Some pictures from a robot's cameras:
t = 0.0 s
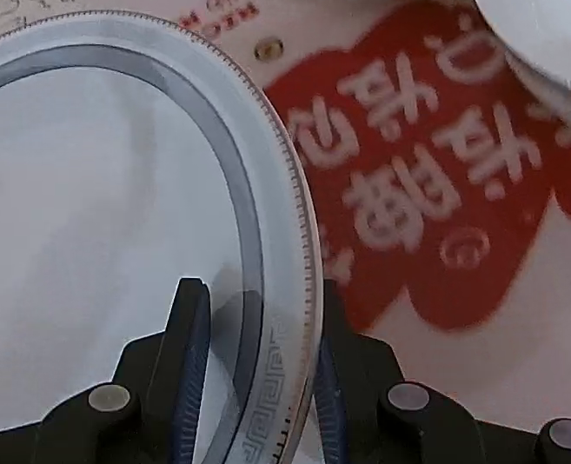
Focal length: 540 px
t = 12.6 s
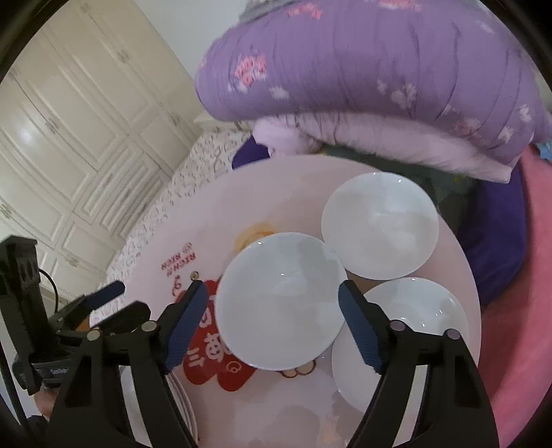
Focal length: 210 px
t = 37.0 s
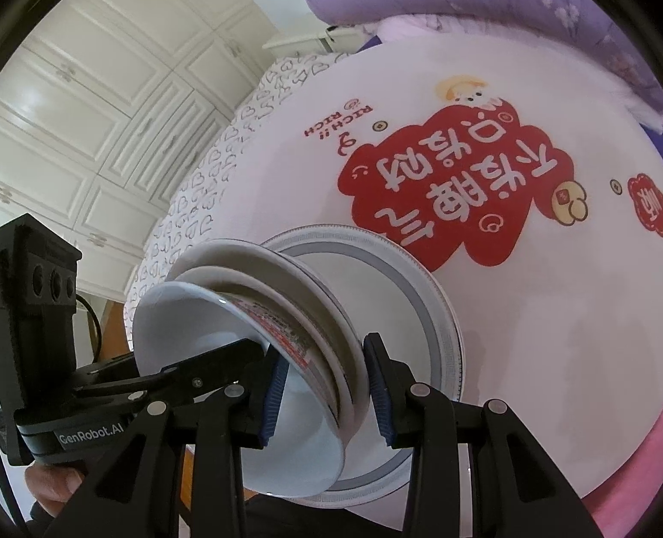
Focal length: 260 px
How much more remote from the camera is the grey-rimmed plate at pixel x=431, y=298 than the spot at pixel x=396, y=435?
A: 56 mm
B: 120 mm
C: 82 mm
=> C
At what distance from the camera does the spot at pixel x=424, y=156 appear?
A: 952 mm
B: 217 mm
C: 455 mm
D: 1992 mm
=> B
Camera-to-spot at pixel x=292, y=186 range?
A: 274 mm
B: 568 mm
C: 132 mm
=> A
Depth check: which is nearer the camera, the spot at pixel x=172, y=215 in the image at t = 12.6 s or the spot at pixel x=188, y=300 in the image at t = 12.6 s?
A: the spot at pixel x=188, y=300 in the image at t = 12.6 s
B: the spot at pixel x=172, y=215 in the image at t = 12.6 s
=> A
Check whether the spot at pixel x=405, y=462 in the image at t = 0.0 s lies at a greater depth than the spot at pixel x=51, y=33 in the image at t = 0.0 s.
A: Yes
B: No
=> B
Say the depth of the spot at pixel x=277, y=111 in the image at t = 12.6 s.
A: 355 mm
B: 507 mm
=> B
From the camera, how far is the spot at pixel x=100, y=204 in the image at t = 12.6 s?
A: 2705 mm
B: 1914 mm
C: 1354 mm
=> C
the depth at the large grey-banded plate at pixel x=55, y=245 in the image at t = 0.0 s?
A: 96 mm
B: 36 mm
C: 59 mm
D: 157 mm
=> D
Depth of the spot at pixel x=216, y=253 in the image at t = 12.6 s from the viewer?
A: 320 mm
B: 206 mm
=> A
